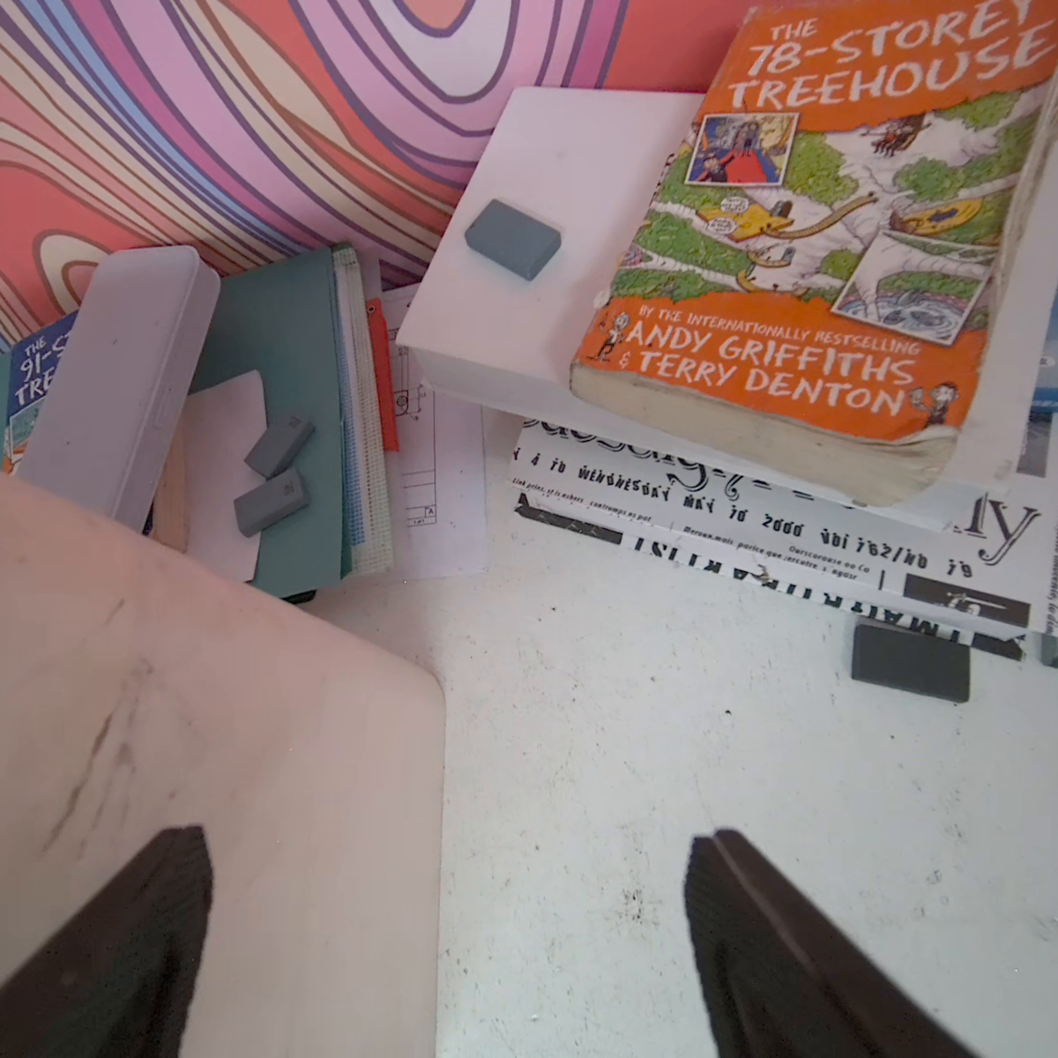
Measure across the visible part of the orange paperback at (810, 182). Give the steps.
Actual size ≈ 12.6 cm
Endpoints: (682, 146), (1006, 238)
Apparent size = sqrt((1006 - 682)^2 + (238 - 146)^2) = 337 px
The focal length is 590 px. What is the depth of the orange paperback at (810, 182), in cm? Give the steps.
Distance from the camera = focal length * actual size / apparent size = 590 * 12.6 / 337 = 22.1 cm
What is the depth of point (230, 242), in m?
0.427
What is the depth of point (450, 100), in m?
0.353
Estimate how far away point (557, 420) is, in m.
0.309
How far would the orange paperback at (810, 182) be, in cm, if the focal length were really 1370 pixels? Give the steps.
Distance from the camera = focal length * actual size / apparent size = 1370 * 12.6 / 337 = 51.2 cm
